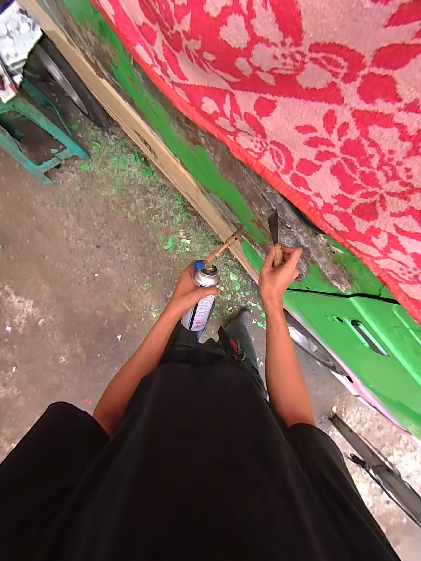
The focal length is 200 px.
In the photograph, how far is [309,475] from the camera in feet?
0.795

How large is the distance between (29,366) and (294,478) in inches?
63.82

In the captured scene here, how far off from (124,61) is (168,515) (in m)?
0.808

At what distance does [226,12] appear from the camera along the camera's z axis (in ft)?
0.762

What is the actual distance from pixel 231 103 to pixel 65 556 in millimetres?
548

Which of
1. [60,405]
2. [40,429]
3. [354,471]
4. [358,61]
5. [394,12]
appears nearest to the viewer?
[394,12]

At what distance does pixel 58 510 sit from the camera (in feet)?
0.574

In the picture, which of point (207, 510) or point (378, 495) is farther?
point (378, 495)

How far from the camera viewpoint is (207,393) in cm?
32.4

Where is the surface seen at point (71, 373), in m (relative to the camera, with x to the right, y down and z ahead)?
(-0.892, 0.593, 1.301)

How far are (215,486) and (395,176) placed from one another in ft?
1.304

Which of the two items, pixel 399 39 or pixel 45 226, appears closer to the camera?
pixel 399 39

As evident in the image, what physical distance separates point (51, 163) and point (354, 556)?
1.649 meters

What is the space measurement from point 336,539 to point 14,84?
1.450 metres

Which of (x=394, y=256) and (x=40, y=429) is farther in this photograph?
(x=394, y=256)

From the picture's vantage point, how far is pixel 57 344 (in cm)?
127.6

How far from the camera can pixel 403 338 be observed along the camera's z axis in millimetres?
440

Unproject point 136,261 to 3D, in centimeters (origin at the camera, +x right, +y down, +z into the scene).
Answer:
(-47.3, -11.9, 130.1)

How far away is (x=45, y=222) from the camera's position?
4.099ft

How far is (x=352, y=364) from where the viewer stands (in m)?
1.404

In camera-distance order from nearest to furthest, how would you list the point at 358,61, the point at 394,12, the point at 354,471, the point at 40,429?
the point at 394,12, the point at 358,61, the point at 40,429, the point at 354,471

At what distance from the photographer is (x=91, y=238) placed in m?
1.263

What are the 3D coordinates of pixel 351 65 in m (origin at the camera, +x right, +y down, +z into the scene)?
(0.140, -0.214, 0.203)
